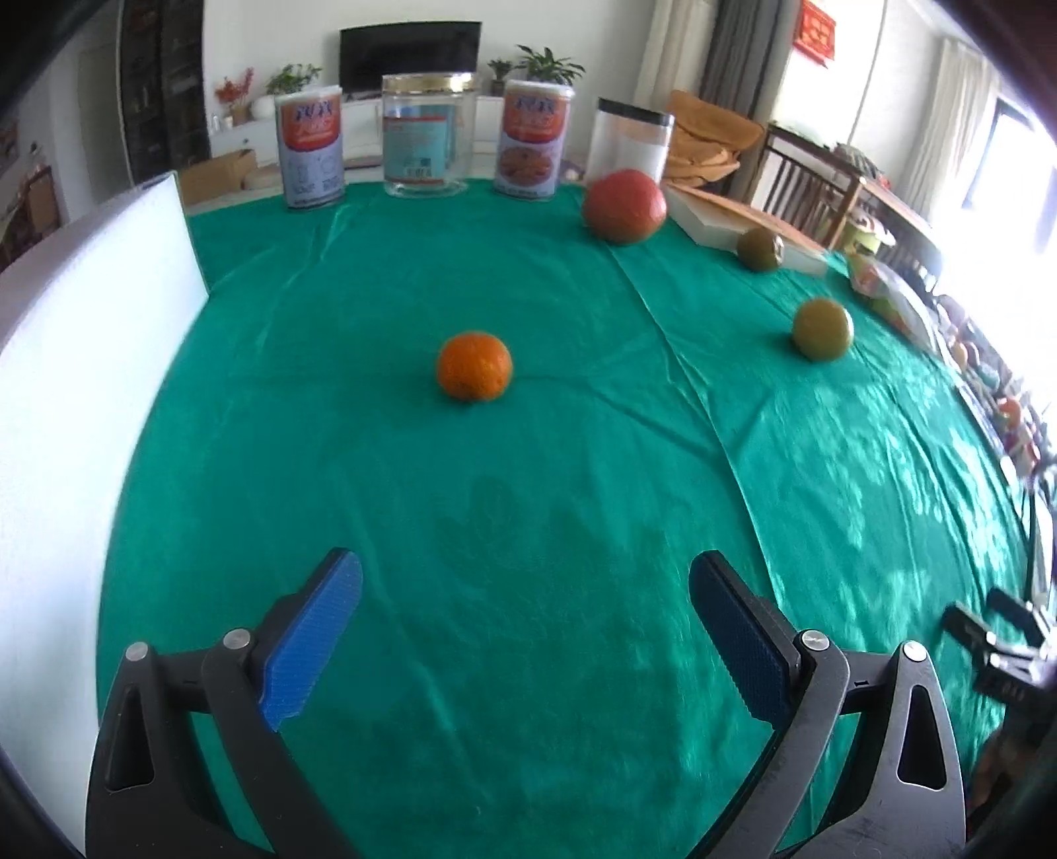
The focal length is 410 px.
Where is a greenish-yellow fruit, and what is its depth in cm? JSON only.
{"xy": [824, 332], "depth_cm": 22.7}
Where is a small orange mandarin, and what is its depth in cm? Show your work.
Pixel: (475, 365)
Edges: (437, 366), (512, 366)
Apparent span = 512 - 437 = 75 px
Real span ≈ 3.3 cm
Distance from the camera = focal length * real span / apparent span = 410 * 3.3 / 75 = 18.0 cm
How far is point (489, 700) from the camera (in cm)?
10.9
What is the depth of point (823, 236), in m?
1.403
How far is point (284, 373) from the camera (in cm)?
17.9
